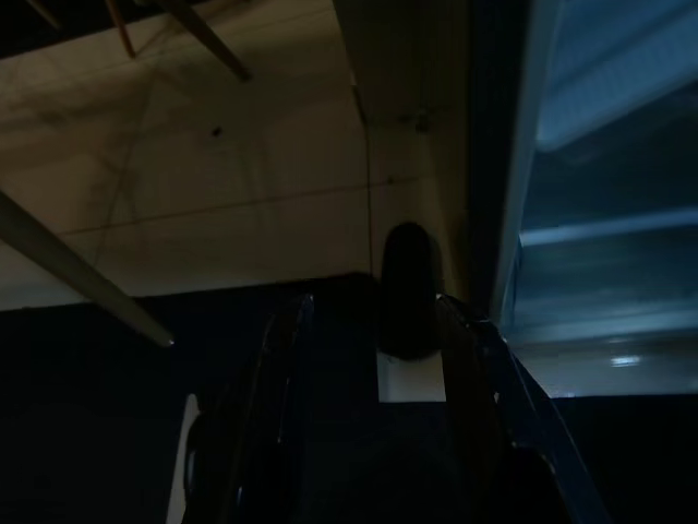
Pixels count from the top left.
[request] Say how far point <405, 181> is from point <289, 189>. (Unit: cm)
[reply] 23.5 cm
[request] Find the distance between point <635, 49> and point <277, 386>. (Unit: cm)
[reply] 41.7 cm
[request] How far is it from point <69, 275> over to point <97, 295> in cm?
[reply] 5.5 cm
[request] If I'm looking through this camera, how far away is point <97, 295> in cm?
[reply] 63.8 cm
[request] camera to point <289, 189> distance pls
(Unit: cm)
[reply] 89.8 cm
